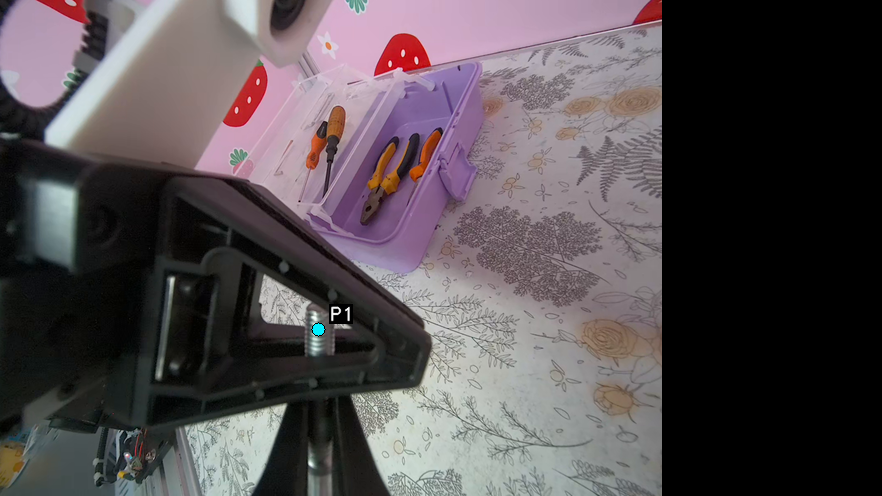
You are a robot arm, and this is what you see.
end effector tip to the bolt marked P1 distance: 29 millimetres
